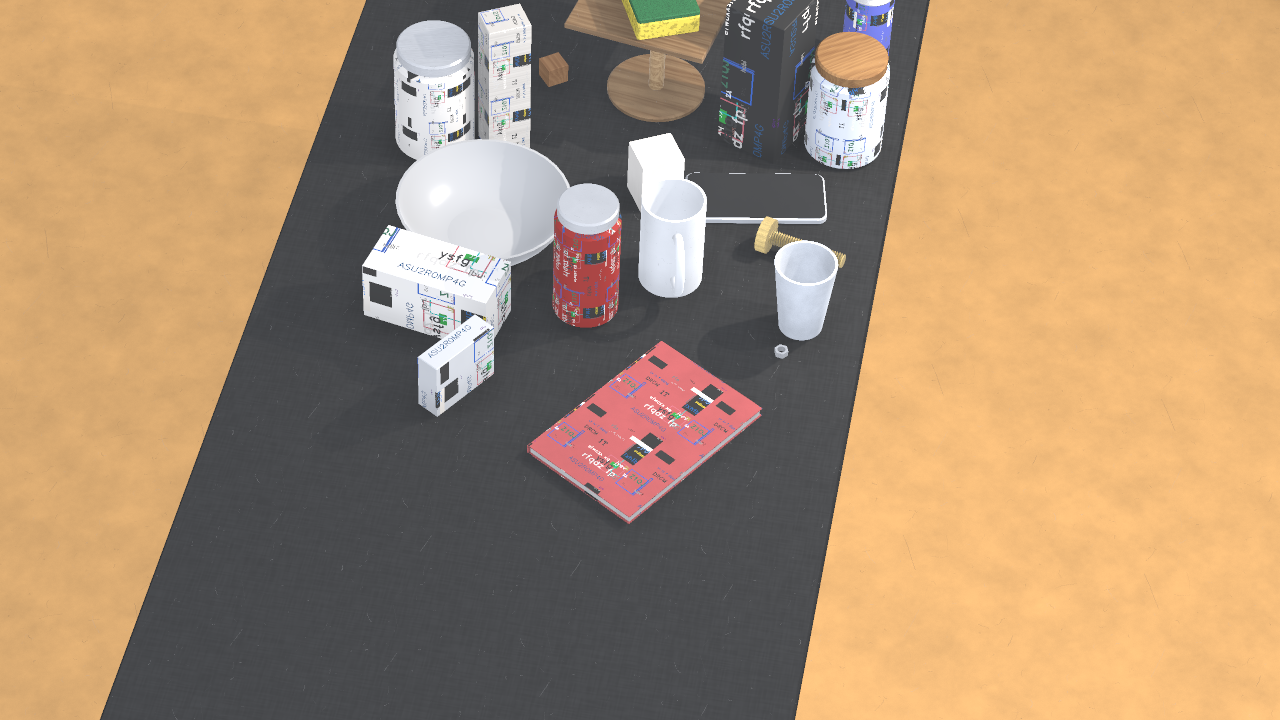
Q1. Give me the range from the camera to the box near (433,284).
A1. 3.39 meters.

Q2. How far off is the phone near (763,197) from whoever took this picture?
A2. 3.59 meters.

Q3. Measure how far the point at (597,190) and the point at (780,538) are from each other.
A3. 0.41 meters.

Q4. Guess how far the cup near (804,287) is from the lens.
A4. 3.38 meters.

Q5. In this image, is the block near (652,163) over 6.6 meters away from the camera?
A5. No.

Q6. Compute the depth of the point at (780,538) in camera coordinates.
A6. 3.27 meters.

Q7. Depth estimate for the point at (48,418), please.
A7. 4.37 meters.

